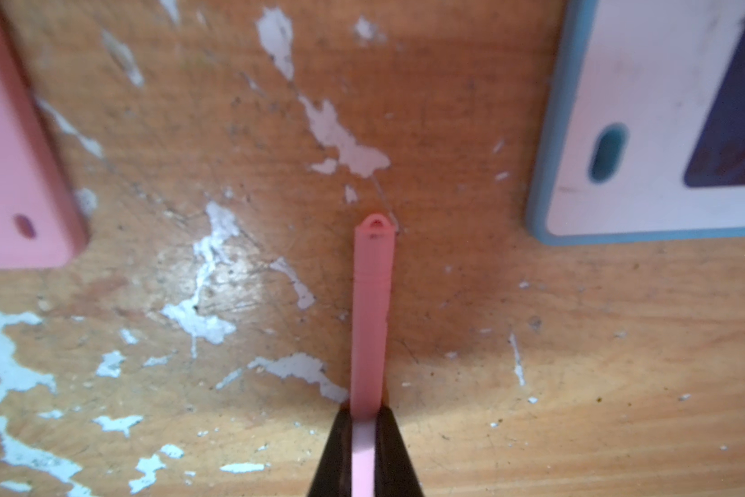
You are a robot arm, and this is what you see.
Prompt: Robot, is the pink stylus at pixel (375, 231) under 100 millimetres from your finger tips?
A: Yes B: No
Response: A: Yes

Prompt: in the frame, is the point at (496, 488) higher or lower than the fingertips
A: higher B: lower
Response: B: lower

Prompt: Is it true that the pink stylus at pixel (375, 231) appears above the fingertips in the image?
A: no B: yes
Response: B: yes

